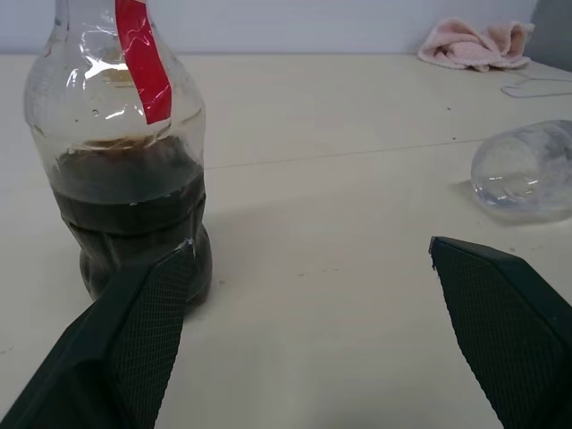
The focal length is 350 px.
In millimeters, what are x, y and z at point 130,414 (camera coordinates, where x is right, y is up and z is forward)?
(-28, -35, 63)

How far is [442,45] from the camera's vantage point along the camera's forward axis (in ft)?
2.41

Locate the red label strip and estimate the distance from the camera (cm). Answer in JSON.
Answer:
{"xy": [144, 58], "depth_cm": 10.7}

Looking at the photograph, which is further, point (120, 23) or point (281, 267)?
point (281, 267)

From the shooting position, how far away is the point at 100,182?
0.12 metres

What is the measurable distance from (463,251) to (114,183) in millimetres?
111

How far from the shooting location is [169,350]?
0.08 meters

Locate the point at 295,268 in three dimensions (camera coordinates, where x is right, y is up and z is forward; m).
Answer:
(0.005, -0.032, 0.214)

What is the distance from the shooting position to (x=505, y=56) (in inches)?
29.92

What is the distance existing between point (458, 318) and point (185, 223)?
0.10 metres

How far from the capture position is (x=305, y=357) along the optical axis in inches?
6.58

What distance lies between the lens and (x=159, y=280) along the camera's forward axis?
78 millimetres

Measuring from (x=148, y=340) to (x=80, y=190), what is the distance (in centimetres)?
7.8

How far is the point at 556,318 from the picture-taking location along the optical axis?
0.06 meters

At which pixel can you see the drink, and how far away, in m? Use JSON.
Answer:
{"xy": [130, 210], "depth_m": 0.129}

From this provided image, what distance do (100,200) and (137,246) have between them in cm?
2.3

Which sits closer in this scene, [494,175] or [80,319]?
[80,319]

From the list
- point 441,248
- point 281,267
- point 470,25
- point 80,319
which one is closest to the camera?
point 80,319

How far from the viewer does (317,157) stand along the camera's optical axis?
0.33 metres
